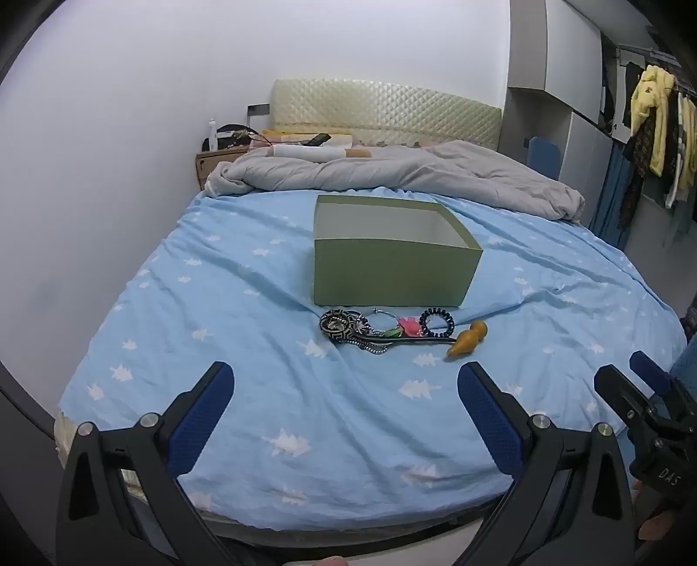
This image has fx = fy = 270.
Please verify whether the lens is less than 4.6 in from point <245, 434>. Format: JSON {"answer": false}
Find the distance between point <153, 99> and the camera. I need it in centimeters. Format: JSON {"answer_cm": 78.0}
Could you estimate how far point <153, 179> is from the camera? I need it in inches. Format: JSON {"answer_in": 38.8}
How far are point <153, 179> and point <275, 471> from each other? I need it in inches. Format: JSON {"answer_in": 53.6}
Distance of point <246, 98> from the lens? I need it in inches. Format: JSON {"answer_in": 58.3}
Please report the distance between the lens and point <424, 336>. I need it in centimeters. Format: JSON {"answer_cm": 34.0}
